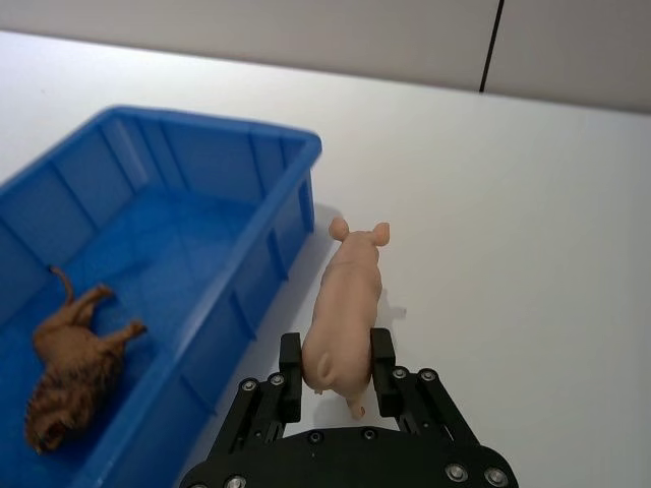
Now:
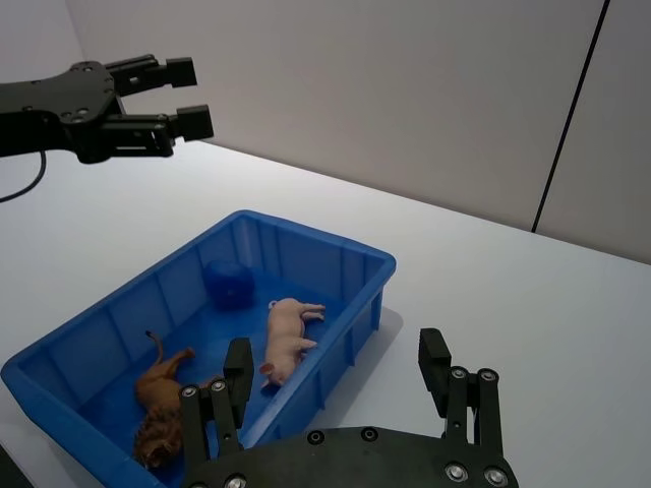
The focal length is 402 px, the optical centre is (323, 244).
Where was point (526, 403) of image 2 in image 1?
[494, 284]
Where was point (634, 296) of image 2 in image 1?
[595, 146]
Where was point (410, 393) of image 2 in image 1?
hidden
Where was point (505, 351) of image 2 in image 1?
[463, 230]
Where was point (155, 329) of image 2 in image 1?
[21, 282]
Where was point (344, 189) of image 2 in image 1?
[256, 75]
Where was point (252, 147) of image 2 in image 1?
[136, 40]
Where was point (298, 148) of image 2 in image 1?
[192, 32]
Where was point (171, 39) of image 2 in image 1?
out of view
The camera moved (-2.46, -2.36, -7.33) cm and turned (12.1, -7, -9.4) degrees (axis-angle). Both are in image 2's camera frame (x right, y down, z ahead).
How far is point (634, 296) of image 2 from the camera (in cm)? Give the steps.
Same point in image 1: (595, 146)
Lens distortion: small
Corrected for the turn = (595, 146) rotated by (-12.1, 7, 9.4) degrees = (674, 280)
Shift in x = 674 − 634 = 40 px
Pixels from centre = 674 − 323 = 351 px
Depth = (focal length × move right − pixels from centre × move ahead) / shift = (402 × (-2.46) − 351 × (-7.33)) / 40 = (-988.92 − (-2572.83)) / 40 = 1583.91 / 40 = 39.6 cm
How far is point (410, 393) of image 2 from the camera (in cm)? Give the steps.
Same point in image 1: hidden, so can't triangulate
Depth ≈ 31.6 cm
